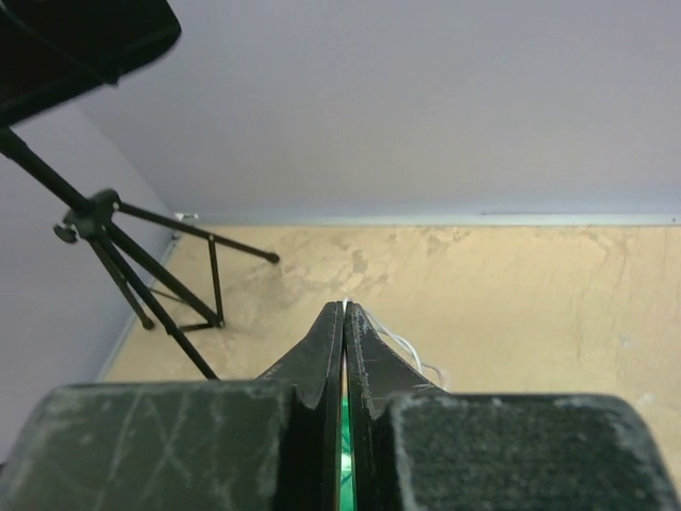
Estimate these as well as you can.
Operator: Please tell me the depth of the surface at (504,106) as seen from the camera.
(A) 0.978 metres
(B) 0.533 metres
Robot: B
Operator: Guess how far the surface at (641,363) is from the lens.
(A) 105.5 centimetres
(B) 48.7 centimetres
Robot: B
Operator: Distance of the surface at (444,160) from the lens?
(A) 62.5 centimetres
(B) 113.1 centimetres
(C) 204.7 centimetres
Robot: A
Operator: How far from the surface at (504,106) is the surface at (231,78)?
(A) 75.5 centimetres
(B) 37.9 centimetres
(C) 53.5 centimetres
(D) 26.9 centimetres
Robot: B
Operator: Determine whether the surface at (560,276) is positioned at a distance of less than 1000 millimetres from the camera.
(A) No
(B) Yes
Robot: B
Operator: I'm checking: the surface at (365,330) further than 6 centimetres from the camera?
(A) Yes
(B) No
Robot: A
